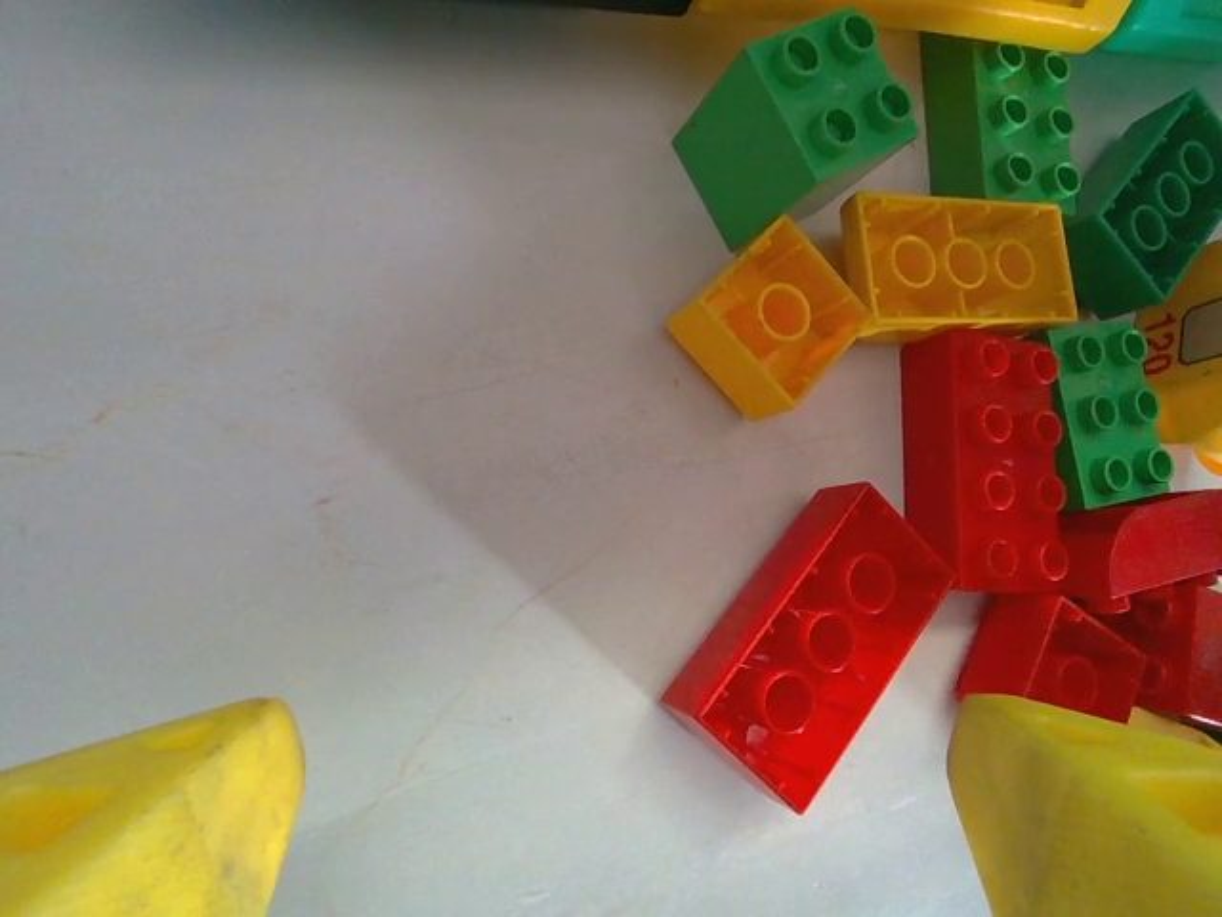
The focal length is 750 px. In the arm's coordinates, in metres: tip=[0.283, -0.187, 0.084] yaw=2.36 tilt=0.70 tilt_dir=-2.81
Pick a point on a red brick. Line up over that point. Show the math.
Red brick: pixel (812, 640)
Going straight down, the gripper lands at: (511, 677)
Offset right in the picture ≈ 0.060 m
Offset up in the picture ≈ 0.008 m
Picture right, in the arm's axes = (cos(yaw), sin(yaw)) = (cos(2.36), sin(2.36)) = (-0.710, 0.704)
Picture up, in the arm's axes = (-sin(yaw), cos(yaw)) = (-0.704, -0.710)
Move = offset right × picture right + offset up × picture up = 0.060 × (-0.710, 0.704) + 0.008 × (-0.704, -0.710) = (-0.048, 0.037) m
New position = tip + move = (0.283, -0.187) + (-0.048, 0.037) = (0.235, -0.150) m
Length of the move = √((-0.048)² + 0.037²) = 0.061 m
Lined up to begin with (within 0.02 m)? 0.061 ≥ 0.02, so no
